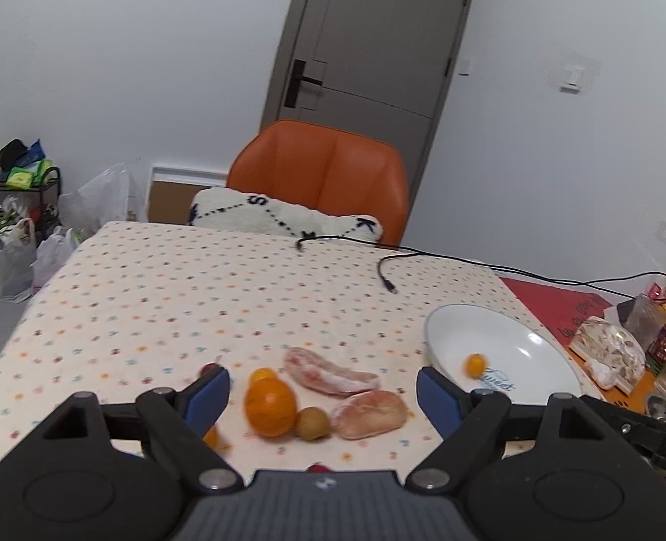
Input: The point at 479,336 is how far from the camera?
A) 42.2 centimeters
B) 27.7 centimeters
Output: A) 42.2 centimeters
Input: 30 centimeters — is the point at 502,369 closer than that to the camera?
A) Yes
B) No
Output: B) No
Input: Which is farther out, the point at 373,318 or the point at 325,130?
A) the point at 325,130
B) the point at 373,318
Output: A) the point at 325,130
Input: I'm trying to figure out if the point at 118,304 or the point at 572,51 is closer to the camera. Which?
A) the point at 118,304
B) the point at 572,51
Output: A) the point at 118,304
